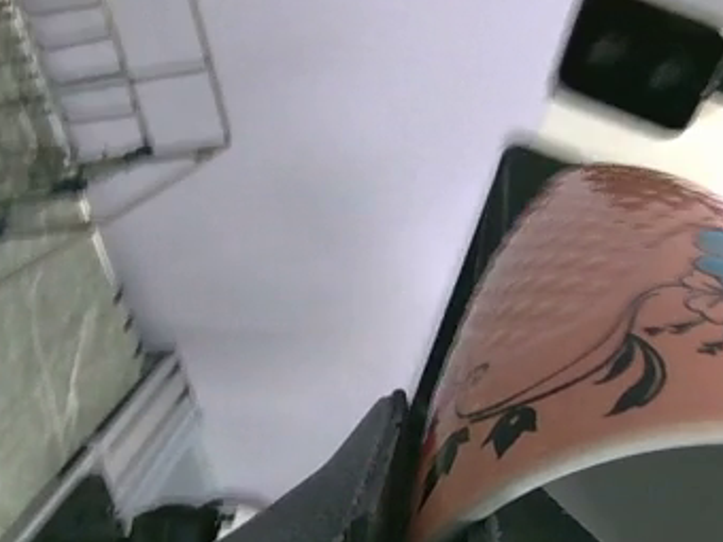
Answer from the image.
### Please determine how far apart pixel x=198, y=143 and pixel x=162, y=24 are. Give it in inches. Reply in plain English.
The vector from pixel x=198, y=143 to pixel x=162, y=24 has a length of 4.2 inches.

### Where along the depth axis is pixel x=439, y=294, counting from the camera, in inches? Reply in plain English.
Pixel x=439, y=294 sits 32.1 inches from the camera.

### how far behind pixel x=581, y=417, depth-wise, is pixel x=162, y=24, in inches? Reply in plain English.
Taking pixel x=581, y=417 as the reference, pixel x=162, y=24 is farther away by 26.4 inches.

